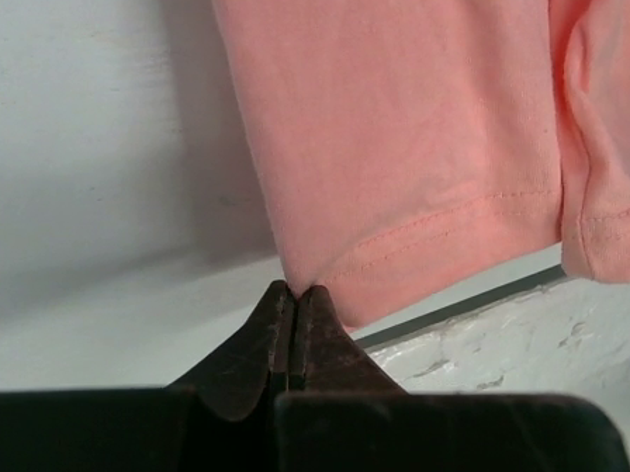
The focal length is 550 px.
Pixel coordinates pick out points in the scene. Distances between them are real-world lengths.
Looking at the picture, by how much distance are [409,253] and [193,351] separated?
0.080 meters

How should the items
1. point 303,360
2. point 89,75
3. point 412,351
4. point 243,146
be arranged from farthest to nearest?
point 412,351
point 243,146
point 89,75
point 303,360

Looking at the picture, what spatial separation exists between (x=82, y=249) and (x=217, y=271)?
0.136 ft

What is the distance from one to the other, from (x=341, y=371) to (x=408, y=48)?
4.06 inches

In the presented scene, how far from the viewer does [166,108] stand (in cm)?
14.7

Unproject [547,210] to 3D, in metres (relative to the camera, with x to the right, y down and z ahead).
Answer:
(0.077, -0.009, 0.180)

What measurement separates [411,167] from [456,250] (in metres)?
0.032

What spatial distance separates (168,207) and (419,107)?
0.079 meters

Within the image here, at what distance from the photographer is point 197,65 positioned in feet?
0.474

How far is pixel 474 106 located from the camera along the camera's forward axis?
0.547ft

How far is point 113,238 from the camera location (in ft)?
0.512

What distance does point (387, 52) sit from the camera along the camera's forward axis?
0.502ft

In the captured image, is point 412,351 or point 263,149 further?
point 412,351

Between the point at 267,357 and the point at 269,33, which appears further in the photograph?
the point at 269,33

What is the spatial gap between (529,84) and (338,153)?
0.064 m

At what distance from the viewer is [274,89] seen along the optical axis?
14.4 centimetres

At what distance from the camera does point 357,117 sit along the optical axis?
15.4 centimetres

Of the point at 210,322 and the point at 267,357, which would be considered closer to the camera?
the point at 267,357

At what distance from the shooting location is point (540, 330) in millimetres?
276

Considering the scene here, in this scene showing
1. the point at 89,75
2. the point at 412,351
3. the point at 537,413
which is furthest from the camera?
the point at 412,351

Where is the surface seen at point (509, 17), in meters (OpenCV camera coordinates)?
(0.056, -0.063, 0.156)

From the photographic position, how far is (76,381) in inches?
6.75

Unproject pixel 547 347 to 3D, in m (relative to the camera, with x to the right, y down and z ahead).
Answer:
(0.122, 0.058, 0.285)
